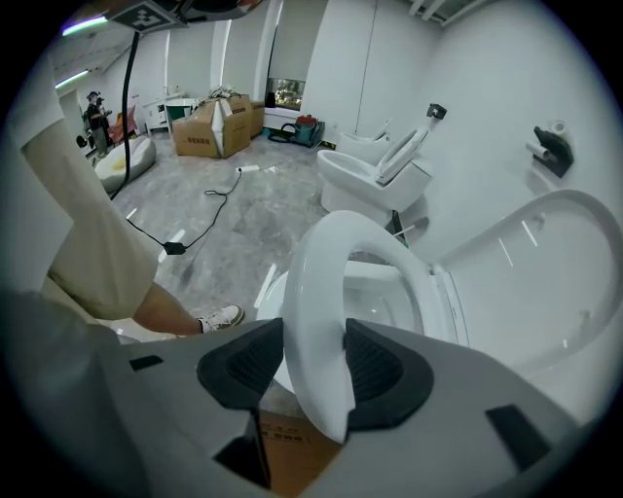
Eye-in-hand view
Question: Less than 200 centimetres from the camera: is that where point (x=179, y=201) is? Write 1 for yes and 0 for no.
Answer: 1

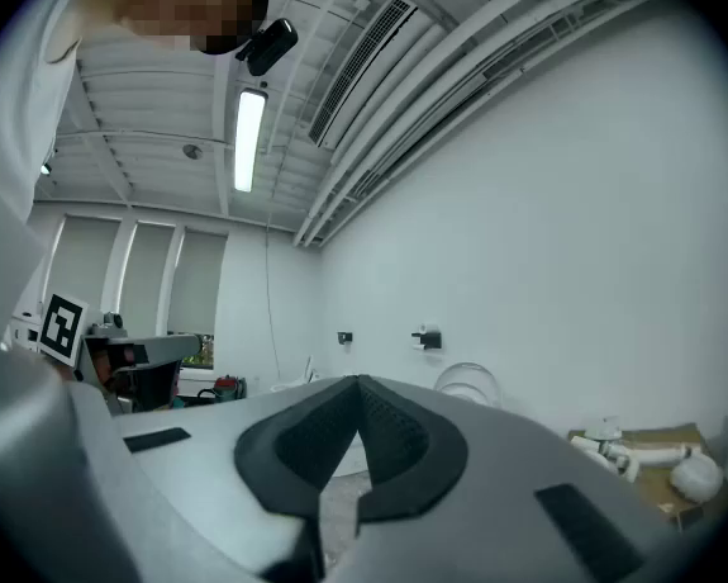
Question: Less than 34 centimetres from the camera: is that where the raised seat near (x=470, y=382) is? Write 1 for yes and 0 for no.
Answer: 0

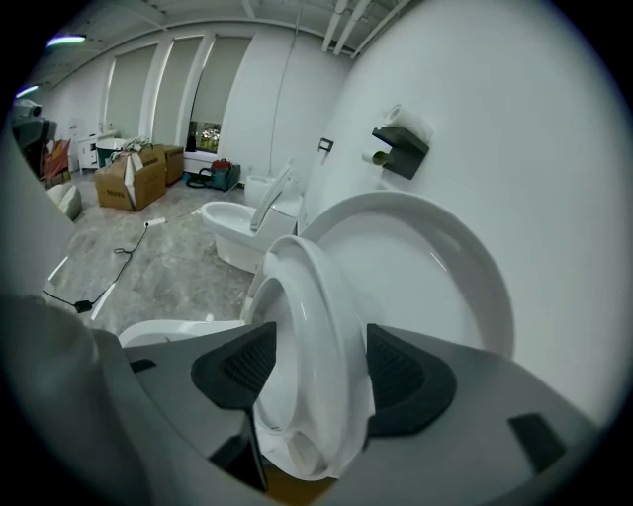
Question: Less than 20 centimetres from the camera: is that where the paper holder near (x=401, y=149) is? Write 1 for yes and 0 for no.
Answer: 0

